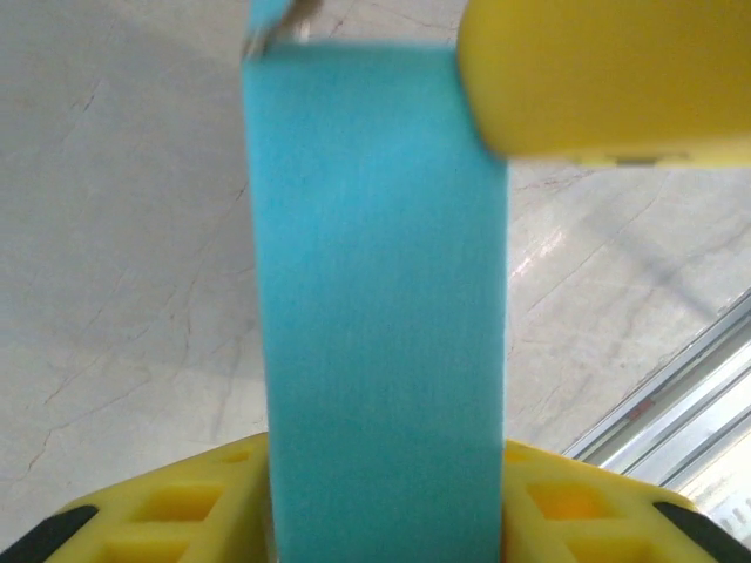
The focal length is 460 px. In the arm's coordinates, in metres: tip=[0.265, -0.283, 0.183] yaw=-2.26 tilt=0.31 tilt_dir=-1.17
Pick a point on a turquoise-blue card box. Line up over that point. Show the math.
Turquoise-blue card box: at (376, 293)
Spot straight below the gripper: (372, 457)
Offset right in the picture ≈ -0.004 m
Offset up in the picture ≈ 0.039 m
Picture right, in the arm's axes = (cos(yaw), sin(yaw)) = (cos(-2.26), sin(-2.26)) = (-0.636, -0.772)
Picture up, in the arm's axes = (-sin(yaw), cos(yaw)) = (0.772, -0.636)
Move = offset right × picture right + offset up × picture up = -0.004 × (-0.636, -0.772) + 0.039 × (0.772, -0.636) = (0.033, -0.022) m
New position = tip + move = (0.265, -0.283) + (0.033, -0.022) = (0.298, -0.305) m
Length of the move = √(0.033² + (-0.022)²) = 0.040 m
Lined up to begin with (within 0.02 m)? 0.040 ≥ 0.02, so no
